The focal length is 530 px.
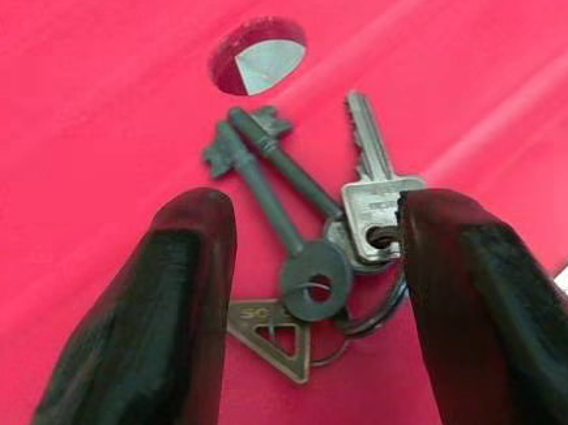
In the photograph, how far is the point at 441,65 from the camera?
0.493ft

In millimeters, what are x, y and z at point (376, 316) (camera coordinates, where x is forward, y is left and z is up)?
(119, -21, -23)

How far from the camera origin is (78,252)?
149 millimetres

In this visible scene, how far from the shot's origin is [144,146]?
161mm

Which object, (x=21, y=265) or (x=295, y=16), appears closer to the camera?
(x=21, y=265)

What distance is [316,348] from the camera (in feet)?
0.40

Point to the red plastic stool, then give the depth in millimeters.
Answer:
(512, 34), 150 millimeters

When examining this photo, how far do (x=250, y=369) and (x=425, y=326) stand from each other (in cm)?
4.7

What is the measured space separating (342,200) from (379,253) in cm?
2.0

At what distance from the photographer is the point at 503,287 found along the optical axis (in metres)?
0.06

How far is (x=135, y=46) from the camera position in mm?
182

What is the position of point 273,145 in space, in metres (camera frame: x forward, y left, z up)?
(0.146, 0.003, 0.019)

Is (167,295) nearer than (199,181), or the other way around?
(167,295)

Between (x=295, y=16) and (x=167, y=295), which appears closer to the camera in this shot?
(x=167, y=295)

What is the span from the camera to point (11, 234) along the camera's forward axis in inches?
6.20

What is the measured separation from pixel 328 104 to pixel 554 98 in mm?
62

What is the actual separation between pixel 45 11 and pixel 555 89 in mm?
183

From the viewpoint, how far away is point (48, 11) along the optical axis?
0.20m
